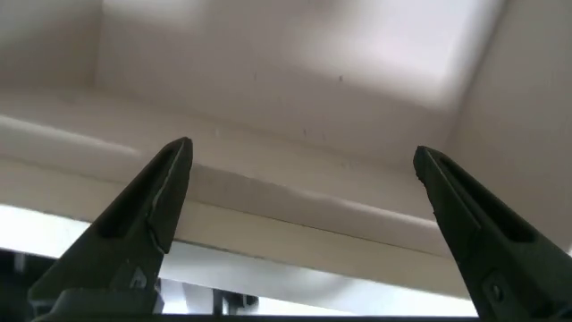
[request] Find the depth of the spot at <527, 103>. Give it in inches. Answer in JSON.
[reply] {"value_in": 7.5}
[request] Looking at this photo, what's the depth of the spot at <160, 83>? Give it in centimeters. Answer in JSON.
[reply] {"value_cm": 24.1}
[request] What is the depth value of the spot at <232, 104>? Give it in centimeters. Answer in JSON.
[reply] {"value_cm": 25.0}
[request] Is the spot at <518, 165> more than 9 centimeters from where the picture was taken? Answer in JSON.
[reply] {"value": true}
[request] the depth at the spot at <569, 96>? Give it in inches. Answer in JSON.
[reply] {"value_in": 6.5}
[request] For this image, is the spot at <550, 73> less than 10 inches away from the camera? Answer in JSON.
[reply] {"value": true}
